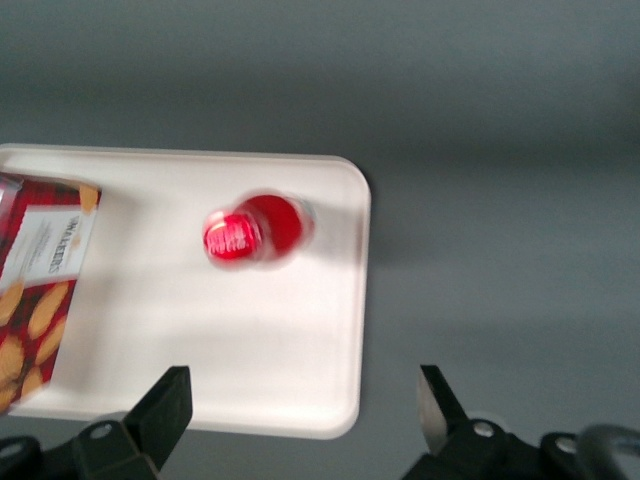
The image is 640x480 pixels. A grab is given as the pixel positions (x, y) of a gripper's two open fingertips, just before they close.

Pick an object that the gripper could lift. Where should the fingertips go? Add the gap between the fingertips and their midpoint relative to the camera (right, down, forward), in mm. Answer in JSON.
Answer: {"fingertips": [[218, 185], [292, 274]], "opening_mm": 88, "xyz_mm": [-52, -8, 291]}

